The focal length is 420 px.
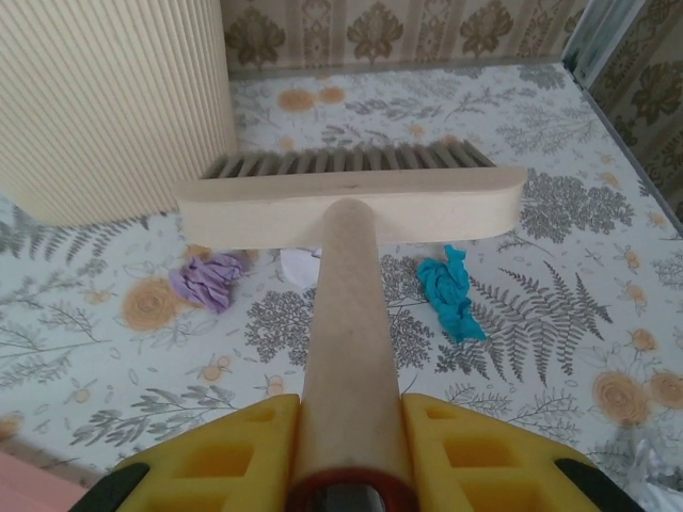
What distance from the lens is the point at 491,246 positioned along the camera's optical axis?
37.2cm

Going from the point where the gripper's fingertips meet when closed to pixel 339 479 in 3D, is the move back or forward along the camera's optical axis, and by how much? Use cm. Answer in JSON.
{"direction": "back", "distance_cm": 2.4}

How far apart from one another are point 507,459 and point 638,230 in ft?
1.343

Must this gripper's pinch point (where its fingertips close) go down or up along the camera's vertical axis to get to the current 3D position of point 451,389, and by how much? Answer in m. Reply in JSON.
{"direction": "down", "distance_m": 0.063}

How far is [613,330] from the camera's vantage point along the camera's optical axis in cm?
33.6

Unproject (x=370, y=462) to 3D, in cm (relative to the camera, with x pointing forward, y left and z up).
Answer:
(7.0, -0.4, -3.5)

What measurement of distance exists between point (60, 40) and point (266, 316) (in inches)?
8.45

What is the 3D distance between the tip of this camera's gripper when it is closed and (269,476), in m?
0.032

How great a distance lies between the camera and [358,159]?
21.2 centimetres

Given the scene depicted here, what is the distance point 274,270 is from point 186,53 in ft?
0.560

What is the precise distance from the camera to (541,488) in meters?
0.060

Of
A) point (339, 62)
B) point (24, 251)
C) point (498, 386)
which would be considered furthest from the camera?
point (339, 62)

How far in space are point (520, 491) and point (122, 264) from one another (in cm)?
35.5

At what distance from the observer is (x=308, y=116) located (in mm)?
448

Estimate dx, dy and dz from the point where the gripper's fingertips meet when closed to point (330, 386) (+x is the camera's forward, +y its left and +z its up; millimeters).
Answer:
(-8, 4, 9)

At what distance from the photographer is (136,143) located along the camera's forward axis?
0.296m

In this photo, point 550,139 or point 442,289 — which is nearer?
point 442,289

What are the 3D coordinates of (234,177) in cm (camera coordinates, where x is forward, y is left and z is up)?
(18.6, 4.9, 3.5)

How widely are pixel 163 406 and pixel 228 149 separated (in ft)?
0.701

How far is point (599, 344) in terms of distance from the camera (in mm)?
329

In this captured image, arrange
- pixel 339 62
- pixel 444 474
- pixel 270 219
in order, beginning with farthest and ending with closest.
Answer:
1. pixel 339 62
2. pixel 270 219
3. pixel 444 474

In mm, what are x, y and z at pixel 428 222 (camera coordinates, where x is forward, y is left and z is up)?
(173, -35, 14)

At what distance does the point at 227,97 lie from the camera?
333mm

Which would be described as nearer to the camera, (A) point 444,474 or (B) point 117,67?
(A) point 444,474

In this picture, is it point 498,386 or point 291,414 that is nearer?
point 291,414

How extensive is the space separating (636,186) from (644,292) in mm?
127

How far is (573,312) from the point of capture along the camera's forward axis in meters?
0.343
